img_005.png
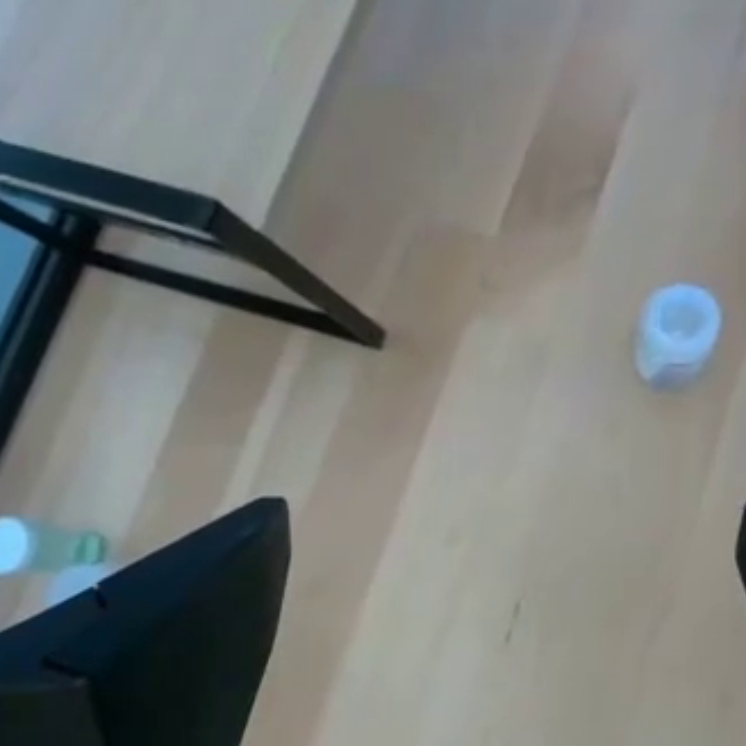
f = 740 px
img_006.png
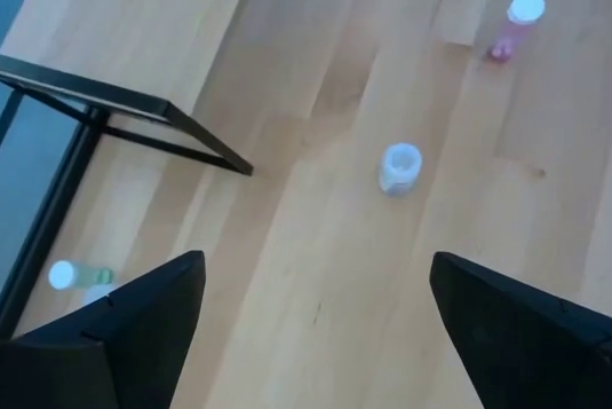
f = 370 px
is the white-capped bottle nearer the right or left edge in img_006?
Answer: Right.
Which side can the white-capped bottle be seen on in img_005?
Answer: Right.
